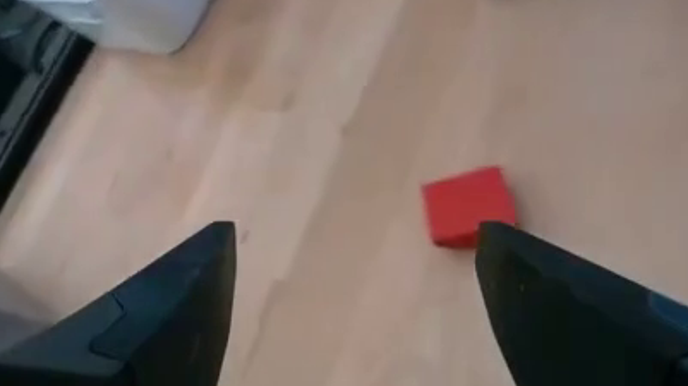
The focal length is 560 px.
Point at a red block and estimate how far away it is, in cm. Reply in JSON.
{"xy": [469, 199], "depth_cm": 25.2}
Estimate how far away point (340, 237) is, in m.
0.300
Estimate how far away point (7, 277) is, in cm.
43.3
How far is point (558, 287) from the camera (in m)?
0.076
